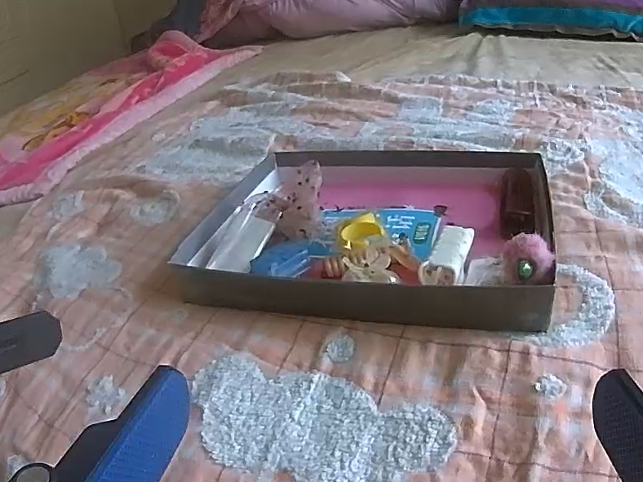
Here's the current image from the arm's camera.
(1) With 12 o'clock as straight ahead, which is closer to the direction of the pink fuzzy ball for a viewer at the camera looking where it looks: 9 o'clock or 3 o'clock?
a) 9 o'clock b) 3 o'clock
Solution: b)
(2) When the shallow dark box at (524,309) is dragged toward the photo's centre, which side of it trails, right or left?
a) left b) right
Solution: b)
